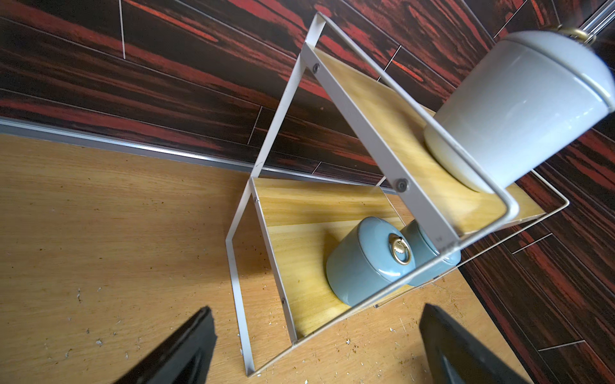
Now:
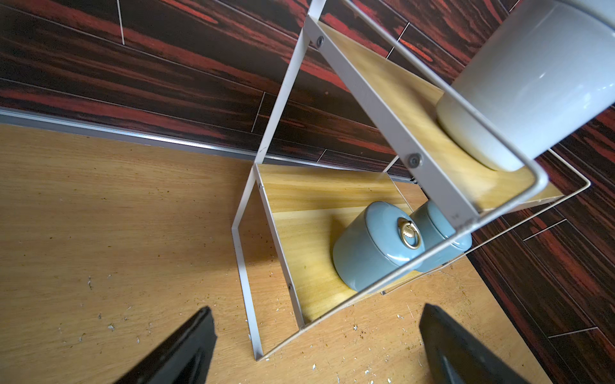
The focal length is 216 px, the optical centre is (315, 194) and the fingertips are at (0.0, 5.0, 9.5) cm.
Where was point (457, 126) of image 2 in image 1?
[442, 152]
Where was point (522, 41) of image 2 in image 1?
[499, 78]
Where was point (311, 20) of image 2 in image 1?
[308, 47]
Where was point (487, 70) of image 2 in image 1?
[471, 98]
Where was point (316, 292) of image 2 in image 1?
[309, 307]
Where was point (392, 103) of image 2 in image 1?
[382, 129]
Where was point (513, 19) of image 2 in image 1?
[492, 56]
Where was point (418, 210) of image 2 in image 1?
[410, 224]
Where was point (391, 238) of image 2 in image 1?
[383, 253]
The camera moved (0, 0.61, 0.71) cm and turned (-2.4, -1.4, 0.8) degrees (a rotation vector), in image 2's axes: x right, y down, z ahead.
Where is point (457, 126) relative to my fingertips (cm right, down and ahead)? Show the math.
Match in image 1: (442, 152)
Lens distortion: small, but non-square pixels can throw off triangulation
Estimated depth: about 14.6 cm
Right of the camera: about 9.6 cm
Down from the camera: about -4.3 cm
From the fingertips = (right, down, depth) - fingertips = (9.6, -4.3, 14.6) - (0.0, 5.0, 9.5) = (9.6, -9.3, 5.1) cm
Would the fingertips close on that exact spot? no
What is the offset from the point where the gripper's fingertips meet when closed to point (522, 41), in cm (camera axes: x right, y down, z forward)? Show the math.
Match in image 1: (499, 78)
Lens distortion: small
Corrected for the turn = (499, 78) rotated by (2.4, 1.4, -0.8) degrees = (511, 61)
Shift in y = 61 - 41 = 20 px
Pixels from centre = 61 - 194 = -133 px
Depth = (focal length * move down - pixels from centre * move ahead) / shift = (216 * 0.61 - (-133) * 0.71) / 20 = (131.76 - (-94.43)) / 20 = 226.19 / 20 = 11.3 cm
Right of the camera: about 10.9 cm
Down from the camera: about -7.5 cm
From the fingertips = (right, down, depth) - fingertips = (10.9, -7.5, 11.3) - (0.0, 5.0, 9.5) = (10.9, -12.5, 1.8) cm
Would the fingertips close on that exact spot? no
